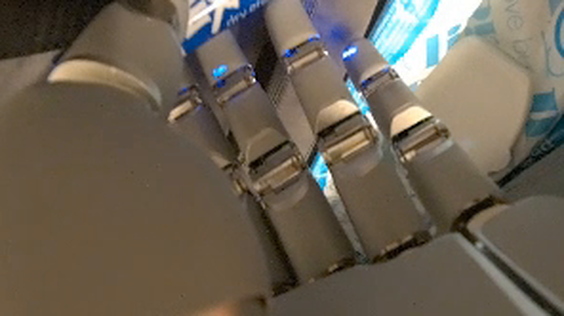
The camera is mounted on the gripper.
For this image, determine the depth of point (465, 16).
17.8 cm
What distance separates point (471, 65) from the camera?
19.5 cm
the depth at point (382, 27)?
17.9 cm
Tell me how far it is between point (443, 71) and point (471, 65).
1.3 cm
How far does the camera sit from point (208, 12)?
13.3 cm
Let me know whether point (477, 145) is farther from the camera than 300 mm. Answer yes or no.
no
